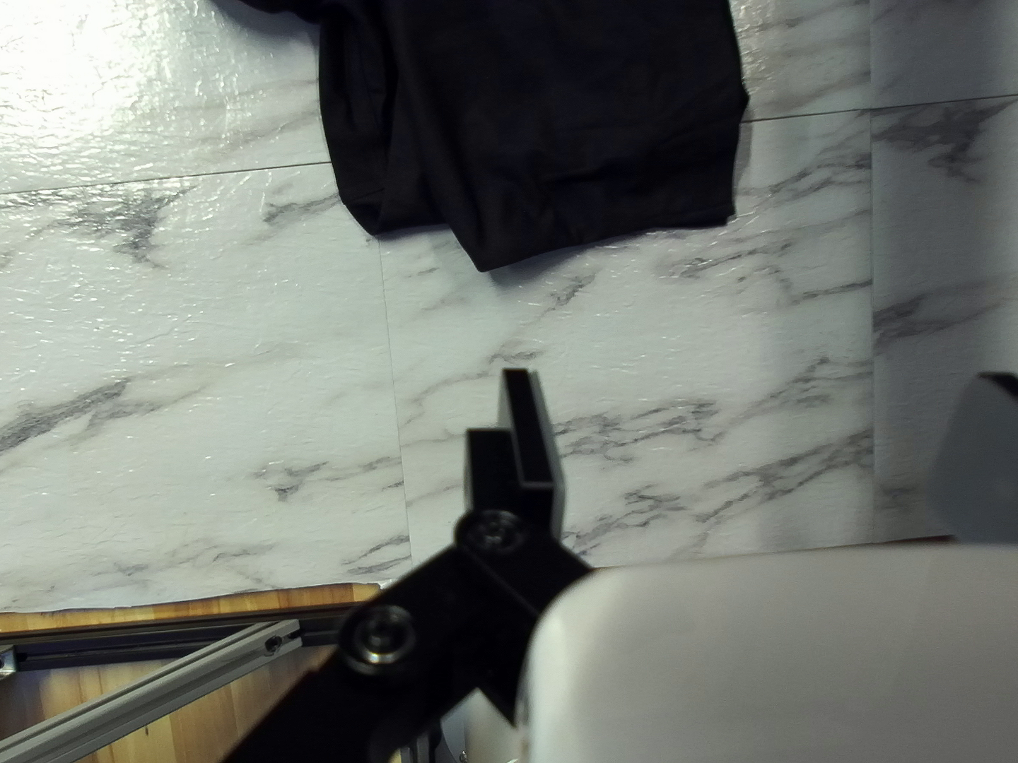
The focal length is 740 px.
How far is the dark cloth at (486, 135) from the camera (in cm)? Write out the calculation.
Physical size ≈ 24.7 cm
Endpoints: (326, 135), (737, 135)
Size in pixels = 737 - 326 = 411 px
Distance = focal length × physical size / size in pixels = 740 × 24.7 / 411 = 44.5 cm
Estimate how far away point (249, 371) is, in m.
0.474
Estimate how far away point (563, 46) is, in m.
0.443
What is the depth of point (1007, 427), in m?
0.131
